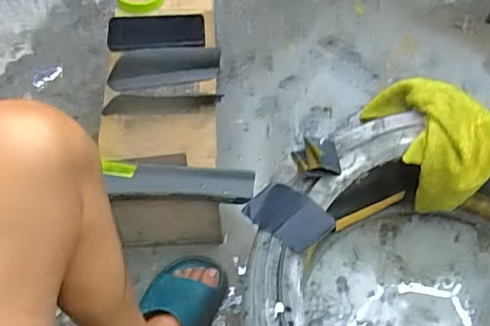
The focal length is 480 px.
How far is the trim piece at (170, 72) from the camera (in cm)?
79.2
